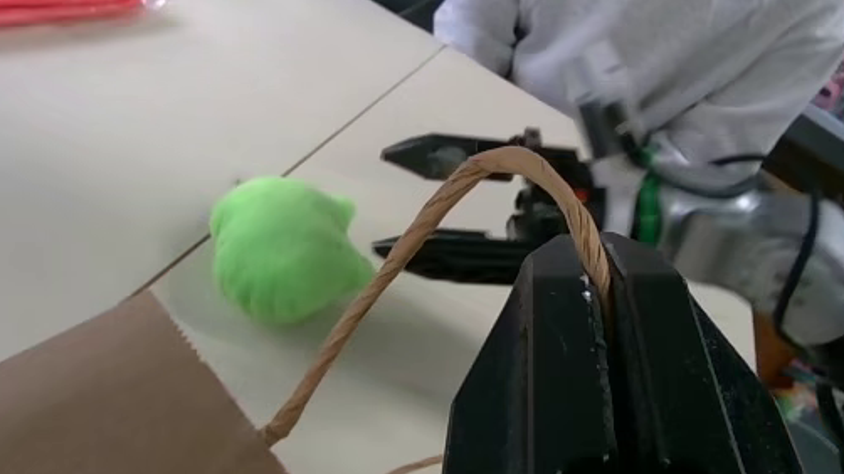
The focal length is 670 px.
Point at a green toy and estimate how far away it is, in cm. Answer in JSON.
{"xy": [286, 258], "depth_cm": 33.4}
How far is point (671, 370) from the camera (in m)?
0.065
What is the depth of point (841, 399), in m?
0.377
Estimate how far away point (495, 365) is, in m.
0.069
